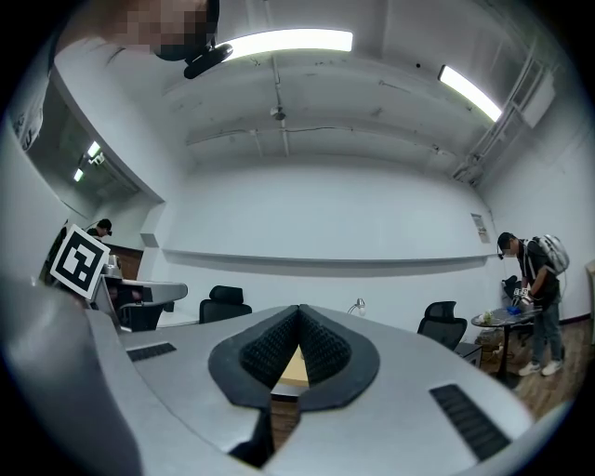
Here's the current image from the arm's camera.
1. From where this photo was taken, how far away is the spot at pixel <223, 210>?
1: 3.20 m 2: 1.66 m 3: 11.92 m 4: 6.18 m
2: 1.66 m
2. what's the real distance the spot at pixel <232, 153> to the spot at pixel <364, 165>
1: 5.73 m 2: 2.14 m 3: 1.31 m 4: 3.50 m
2: 2.14 m
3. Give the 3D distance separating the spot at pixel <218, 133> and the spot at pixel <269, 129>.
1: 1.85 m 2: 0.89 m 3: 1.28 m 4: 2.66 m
2: 0.89 m
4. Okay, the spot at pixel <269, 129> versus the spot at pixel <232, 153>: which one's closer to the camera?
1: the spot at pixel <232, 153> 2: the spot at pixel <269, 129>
2: the spot at pixel <269, 129>
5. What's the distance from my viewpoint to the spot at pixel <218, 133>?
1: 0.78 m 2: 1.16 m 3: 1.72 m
3: 1.72 m
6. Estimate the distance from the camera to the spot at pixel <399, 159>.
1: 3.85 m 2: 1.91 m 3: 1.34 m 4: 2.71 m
2: 1.91 m
